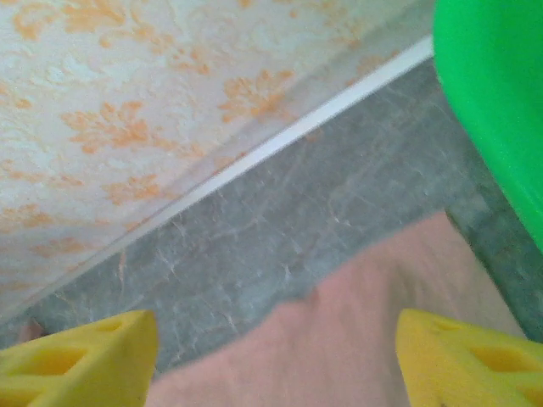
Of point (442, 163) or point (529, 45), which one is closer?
point (529, 45)

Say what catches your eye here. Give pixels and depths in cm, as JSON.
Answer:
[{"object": "green basket", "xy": [492, 85], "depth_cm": 9.8}]

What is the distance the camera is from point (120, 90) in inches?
7.06

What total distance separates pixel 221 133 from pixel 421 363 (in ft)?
0.682

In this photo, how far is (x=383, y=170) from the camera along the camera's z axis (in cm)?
21.1

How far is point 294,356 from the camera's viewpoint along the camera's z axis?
0.769 ft

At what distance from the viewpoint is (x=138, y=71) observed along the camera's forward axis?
0.563 feet

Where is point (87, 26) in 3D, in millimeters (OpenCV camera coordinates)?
(-80, -75, 141)

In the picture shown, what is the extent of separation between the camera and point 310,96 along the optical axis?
0.764 feet

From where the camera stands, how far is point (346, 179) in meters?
0.223

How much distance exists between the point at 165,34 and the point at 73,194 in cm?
17.0

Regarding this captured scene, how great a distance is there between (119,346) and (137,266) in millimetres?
287

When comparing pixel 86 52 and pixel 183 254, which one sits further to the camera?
pixel 183 254

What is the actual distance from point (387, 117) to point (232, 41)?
107 millimetres

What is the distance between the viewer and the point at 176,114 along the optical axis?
8.43 inches

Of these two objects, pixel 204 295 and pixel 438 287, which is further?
pixel 204 295

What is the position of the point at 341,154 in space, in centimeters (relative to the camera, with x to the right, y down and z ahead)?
(4.5, -3.1, 22.7)

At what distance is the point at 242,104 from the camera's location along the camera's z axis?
0.739 feet
